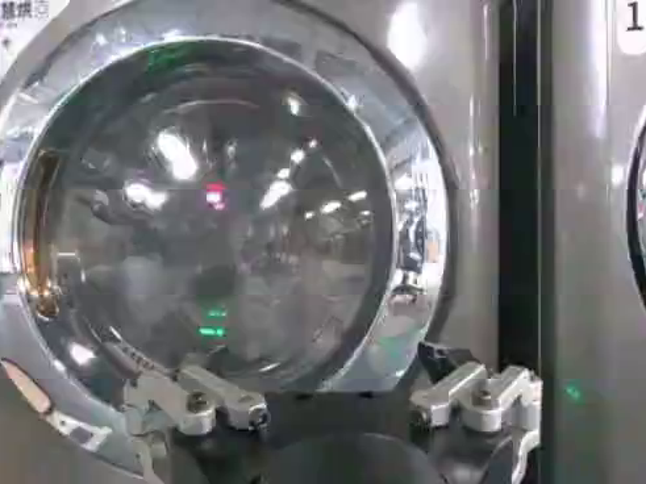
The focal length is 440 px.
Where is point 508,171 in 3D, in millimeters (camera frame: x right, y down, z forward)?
(226, -86, 541)

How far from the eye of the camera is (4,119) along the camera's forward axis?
500 mm

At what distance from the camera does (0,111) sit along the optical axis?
1.675 ft

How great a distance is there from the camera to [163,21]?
0.50m

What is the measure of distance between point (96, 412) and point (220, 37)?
45.3 centimetres

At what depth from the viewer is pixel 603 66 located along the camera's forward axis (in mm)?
490

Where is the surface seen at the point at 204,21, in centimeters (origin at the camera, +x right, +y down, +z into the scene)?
(-13.8, -25.6, 50.4)

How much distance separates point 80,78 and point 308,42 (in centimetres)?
27.1

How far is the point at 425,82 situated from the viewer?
527 mm

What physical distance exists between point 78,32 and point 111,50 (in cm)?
4.8

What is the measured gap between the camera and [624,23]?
1.620ft

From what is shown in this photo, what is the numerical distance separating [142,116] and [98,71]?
0.223 feet

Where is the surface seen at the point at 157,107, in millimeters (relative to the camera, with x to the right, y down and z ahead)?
(-208, -169, 540)

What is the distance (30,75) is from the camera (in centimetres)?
51.0

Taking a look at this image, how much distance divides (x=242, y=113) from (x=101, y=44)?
0.18m

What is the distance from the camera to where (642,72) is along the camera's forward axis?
492 mm

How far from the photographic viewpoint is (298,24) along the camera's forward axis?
1.671ft

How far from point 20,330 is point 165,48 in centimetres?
37.1
